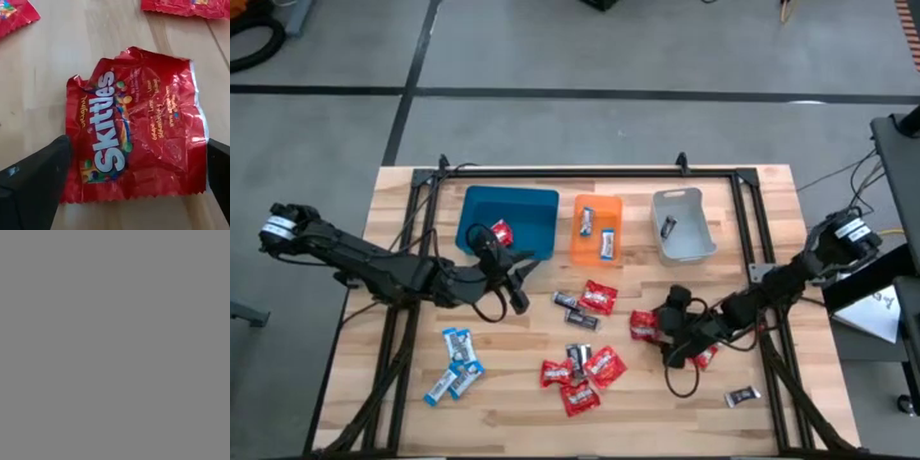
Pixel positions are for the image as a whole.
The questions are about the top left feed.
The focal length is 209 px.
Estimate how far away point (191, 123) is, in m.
0.083
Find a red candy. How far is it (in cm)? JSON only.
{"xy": [137, 125], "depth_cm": 8.3}
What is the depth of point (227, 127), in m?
0.100
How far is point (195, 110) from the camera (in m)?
0.084
